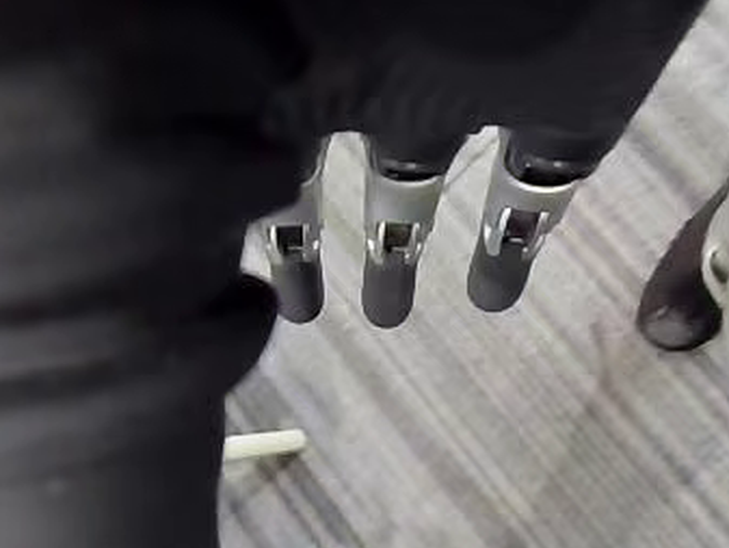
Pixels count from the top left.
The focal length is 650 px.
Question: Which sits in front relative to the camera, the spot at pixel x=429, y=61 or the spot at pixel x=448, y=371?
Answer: spot at pixel x=429, y=61

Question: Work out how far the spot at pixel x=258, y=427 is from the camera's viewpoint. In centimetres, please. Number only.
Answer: 66.0

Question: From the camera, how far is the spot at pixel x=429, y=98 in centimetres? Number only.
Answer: 7.9

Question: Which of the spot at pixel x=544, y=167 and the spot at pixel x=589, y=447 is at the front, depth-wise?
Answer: spot at pixel x=544, y=167

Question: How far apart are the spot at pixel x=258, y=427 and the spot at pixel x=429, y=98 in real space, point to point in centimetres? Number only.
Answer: 62.0

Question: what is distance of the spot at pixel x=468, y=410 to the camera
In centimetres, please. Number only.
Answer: 58.3

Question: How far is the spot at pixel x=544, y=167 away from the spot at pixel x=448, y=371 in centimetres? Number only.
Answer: 48.2

